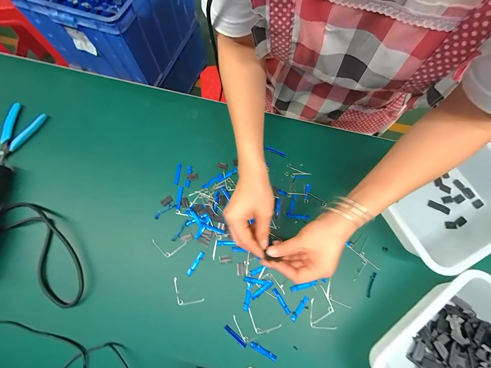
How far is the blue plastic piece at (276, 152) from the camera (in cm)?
43.1
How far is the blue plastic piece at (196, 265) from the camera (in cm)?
36.7
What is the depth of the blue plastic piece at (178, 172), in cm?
41.4
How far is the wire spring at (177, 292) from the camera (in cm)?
35.2
